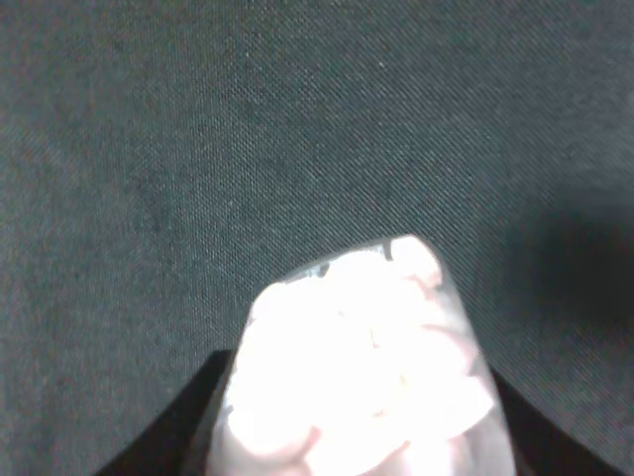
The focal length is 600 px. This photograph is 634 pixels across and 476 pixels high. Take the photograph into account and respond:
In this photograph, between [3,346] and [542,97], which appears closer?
[542,97]

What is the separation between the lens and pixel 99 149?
0.27m

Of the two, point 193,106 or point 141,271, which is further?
point 141,271

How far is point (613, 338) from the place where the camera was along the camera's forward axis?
284 mm

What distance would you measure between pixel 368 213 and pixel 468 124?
0.06 metres

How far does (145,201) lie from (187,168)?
0.03m

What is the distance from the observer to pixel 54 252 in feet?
0.94

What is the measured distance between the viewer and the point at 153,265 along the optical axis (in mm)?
287

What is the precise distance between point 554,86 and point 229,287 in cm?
16.8

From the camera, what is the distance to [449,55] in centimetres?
24.9

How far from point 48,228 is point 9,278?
0.110 ft

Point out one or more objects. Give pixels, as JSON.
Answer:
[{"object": "jar", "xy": [362, 368]}]

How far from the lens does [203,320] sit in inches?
11.58

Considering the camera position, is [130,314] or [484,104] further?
[130,314]

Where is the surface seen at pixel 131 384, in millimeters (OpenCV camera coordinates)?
(-94, 73, 306)

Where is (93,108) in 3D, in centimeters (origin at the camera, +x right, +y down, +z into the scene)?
(-9.8, -5.7, 26.5)

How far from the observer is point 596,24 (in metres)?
0.24

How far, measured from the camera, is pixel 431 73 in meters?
0.25
